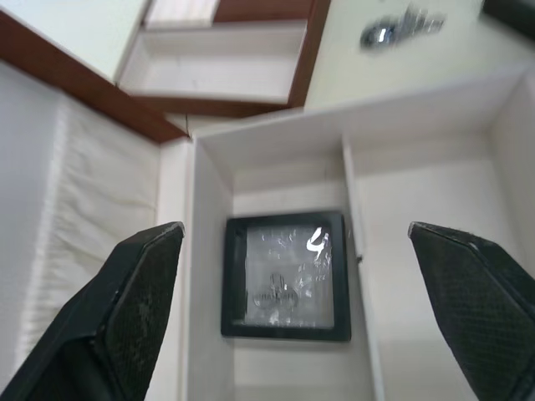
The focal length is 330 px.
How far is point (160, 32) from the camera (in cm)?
27.7
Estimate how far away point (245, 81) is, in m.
0.253
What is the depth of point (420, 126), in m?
0.178
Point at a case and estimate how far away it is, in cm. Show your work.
Position in the image: (286, 274)
Opposite edges: (222, 276), (347, 276)
Span in the image = 347 - 222 = 125 px
Real span ≈ 7.2 cm
Depth = focal length · real span / span in the image = 330 · 7.2 / 125 = 19.0 cm
